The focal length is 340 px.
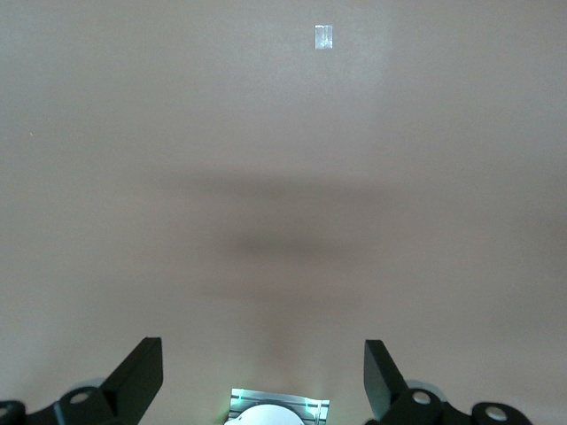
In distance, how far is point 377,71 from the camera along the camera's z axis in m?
0.495

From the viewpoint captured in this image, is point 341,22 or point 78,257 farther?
point 78,257

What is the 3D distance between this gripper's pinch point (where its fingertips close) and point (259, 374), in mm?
569

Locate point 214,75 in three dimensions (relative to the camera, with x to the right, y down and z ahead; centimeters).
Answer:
(-10.6, -20.9, 50.8)

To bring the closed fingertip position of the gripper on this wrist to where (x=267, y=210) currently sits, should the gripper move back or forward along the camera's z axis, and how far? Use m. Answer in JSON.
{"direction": "forward", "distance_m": 0.404}

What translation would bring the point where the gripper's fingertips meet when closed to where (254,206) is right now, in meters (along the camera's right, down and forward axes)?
(-0.042, -0.078, 0.403)

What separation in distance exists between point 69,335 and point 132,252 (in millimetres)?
236

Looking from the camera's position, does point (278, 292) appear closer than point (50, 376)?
Yes

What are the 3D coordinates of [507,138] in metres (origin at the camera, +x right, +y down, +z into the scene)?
(0.334, -0.118, 0.514)

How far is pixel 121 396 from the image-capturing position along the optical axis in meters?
0.115

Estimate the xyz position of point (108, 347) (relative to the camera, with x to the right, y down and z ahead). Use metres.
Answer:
(-0.350, 0.259, 0.671)

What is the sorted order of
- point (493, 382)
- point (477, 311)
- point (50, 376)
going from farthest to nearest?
point (50, 376)
point (493, 382)
point (477, 311)

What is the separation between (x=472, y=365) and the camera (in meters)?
0.642

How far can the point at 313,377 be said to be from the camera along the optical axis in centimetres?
66.9

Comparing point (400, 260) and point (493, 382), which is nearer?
point (400, 260)

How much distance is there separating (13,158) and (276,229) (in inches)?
17.73

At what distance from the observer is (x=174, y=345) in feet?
2.170

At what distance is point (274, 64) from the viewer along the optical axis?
0.499 metres

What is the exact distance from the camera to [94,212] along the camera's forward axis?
0.584 m

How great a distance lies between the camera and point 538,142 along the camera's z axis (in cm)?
51.4

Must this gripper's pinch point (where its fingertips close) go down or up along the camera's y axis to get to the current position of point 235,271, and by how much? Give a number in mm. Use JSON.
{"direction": "down", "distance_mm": 35}

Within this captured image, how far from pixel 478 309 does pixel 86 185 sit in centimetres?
71.1

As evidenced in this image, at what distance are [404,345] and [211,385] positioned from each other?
1.272 feet

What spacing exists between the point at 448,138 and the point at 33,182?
0.678m

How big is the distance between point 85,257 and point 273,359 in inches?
15.56

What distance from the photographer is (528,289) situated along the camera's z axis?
0.589 meters

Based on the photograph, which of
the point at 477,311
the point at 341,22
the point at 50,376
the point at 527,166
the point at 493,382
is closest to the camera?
the point at 341,22
